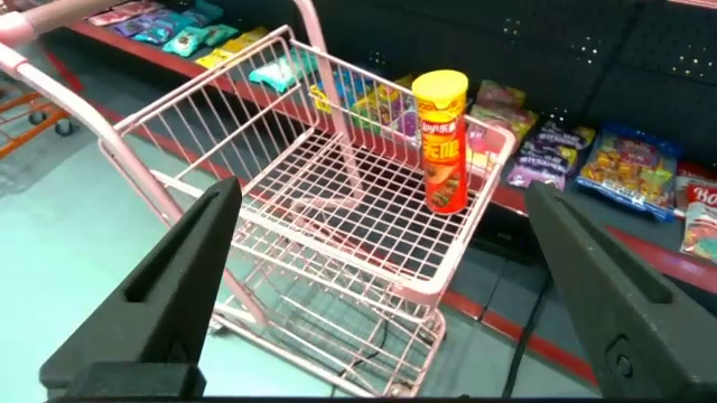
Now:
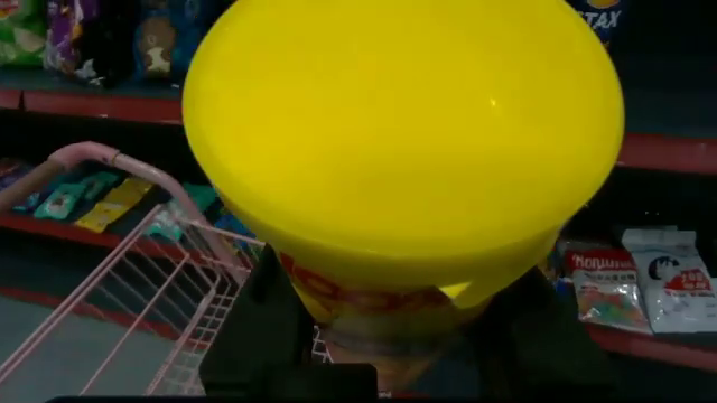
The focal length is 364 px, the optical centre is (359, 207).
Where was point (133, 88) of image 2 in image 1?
out of view
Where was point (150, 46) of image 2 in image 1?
out of view
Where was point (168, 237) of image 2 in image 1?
[276, 86]
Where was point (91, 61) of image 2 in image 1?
out of view
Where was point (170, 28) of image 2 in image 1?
out of view
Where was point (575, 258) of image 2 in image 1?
[697, 191]
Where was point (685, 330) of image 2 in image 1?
out of view
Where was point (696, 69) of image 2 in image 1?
out of view
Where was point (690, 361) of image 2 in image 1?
out of view
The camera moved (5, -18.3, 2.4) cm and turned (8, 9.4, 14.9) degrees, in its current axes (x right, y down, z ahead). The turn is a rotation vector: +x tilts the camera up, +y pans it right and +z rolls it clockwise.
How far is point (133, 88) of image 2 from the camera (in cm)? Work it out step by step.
In image 1: out of view, so can't triangulate
Depth by eye ≈ 68.5 cm
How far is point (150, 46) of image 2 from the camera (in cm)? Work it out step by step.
In image 1: out of view, so can't triangulate
Depth by eye ≈ 64.7 cm
